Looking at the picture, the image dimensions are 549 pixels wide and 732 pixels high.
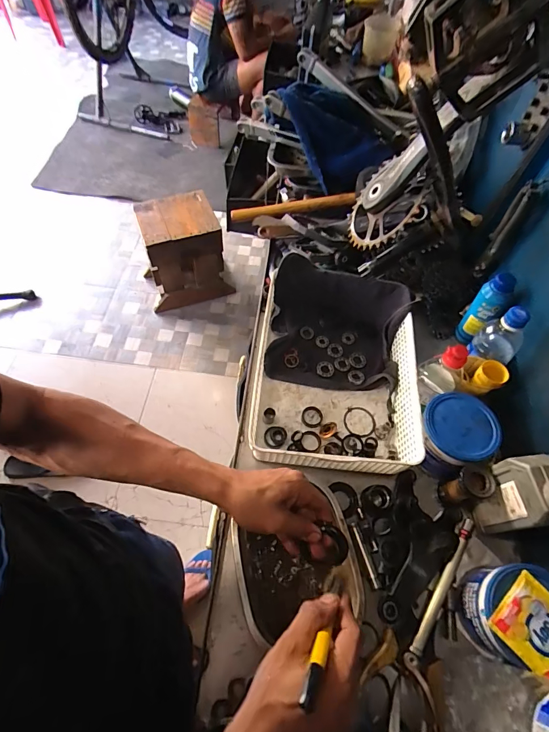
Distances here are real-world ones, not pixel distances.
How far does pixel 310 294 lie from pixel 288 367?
142 millimetres

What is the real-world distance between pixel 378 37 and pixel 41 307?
169.0 cm

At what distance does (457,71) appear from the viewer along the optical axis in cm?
33.7

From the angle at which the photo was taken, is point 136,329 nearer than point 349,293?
No

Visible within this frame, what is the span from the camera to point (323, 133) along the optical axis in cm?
75.6

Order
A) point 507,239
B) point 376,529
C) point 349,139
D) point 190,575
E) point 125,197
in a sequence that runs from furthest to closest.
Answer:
point 125,197 > point 190,575 > point 349,139 > point 507,239 > point 376,529

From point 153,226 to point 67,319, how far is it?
64.6cm

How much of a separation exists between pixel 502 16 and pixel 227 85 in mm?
2201

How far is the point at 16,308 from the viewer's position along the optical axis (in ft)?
5.514

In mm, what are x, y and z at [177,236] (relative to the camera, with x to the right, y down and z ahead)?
(-372, -497, 1446)

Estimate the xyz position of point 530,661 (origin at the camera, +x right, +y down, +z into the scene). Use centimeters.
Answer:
(26.9, 31.1, 39.5)

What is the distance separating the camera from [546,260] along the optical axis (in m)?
0.549

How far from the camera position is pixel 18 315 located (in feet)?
5.530

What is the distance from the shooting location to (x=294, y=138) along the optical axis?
32.84 inches

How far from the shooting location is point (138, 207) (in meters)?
1.484

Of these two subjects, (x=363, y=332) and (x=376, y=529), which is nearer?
(x=376, y=529)

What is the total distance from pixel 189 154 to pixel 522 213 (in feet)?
7.051

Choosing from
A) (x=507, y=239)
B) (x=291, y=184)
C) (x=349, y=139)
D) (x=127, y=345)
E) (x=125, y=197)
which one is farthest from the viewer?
(x=125, y=197)

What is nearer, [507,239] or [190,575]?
[507,239]

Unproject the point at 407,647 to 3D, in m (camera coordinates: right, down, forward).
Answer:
(0.163, 0.345, 0.460)

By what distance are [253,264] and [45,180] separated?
1230 mm

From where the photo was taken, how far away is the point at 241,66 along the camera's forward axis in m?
1.913

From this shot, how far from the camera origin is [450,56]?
325mm
